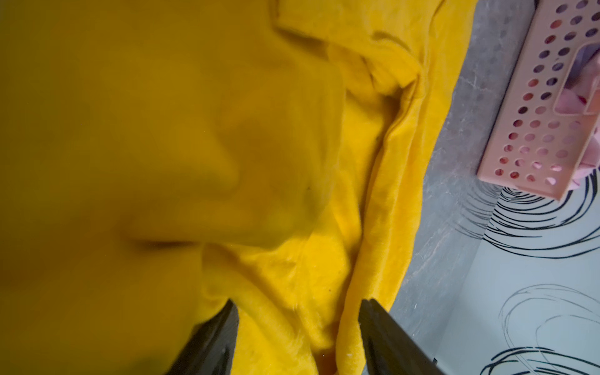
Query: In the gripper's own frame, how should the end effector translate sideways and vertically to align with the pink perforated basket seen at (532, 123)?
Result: Right by 28.5 centimeters, then up by 3.9 centimeters
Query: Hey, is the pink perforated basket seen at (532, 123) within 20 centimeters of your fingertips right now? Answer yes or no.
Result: No
